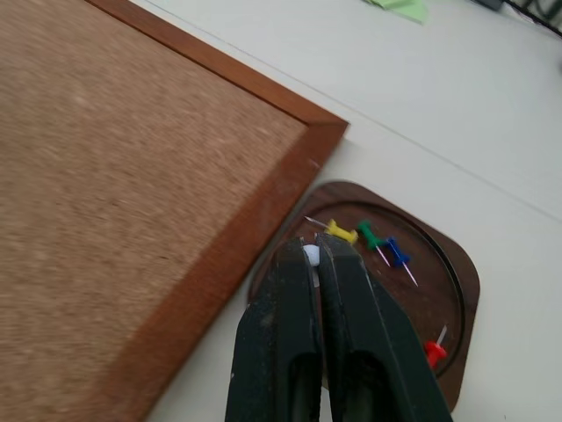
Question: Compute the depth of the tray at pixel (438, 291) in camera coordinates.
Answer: 15.2 centimetres

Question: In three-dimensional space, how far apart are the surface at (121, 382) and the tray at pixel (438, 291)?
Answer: 12.9 centimetres

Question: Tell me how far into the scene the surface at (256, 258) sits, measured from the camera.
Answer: 14.0 centimetres

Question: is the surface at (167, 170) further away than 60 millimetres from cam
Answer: Yes

